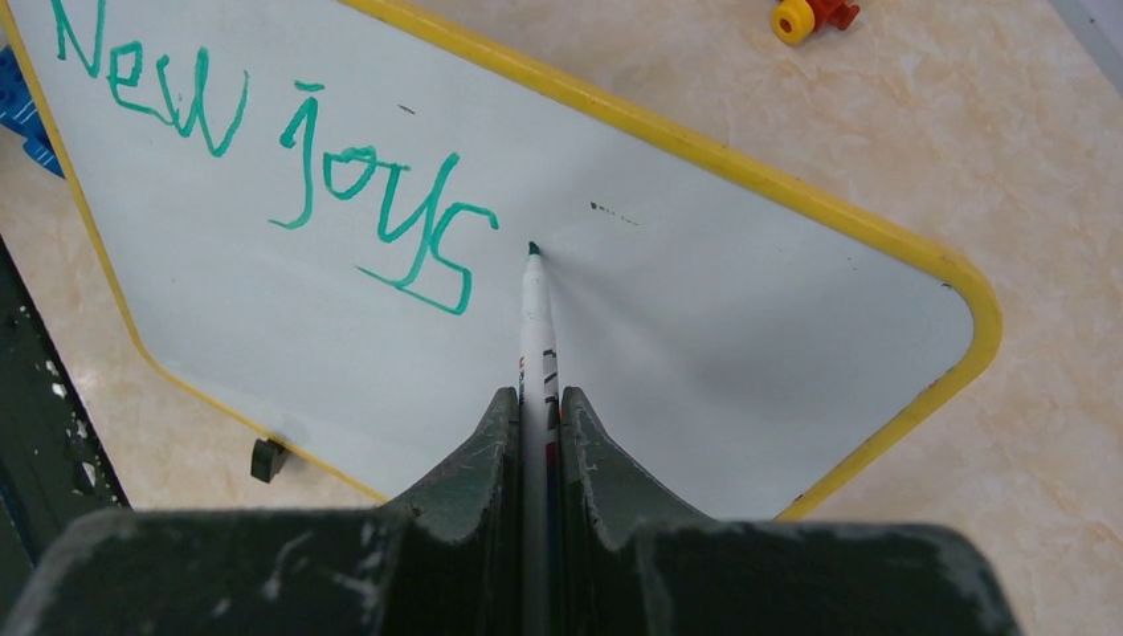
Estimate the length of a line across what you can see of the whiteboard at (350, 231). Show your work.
True size: about 35.0 cm
Opposite edges: (34, 89), (864, 463)
Size in the image = sqrt((864 - 34)^2 + (463 - 89)^2) = 910 px
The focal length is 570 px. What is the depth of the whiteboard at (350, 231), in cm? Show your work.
Distance = focal length * true size / size in the image = 570 * 35.0 / 910 = 21.9 cm
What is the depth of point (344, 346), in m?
0.261
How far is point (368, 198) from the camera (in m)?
0.198
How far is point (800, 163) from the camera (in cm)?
38.0
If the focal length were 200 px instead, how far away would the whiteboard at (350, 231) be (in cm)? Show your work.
Distance = focal length * true size / size in the image = 200 * 35.0 / 910 = 7.7 cm
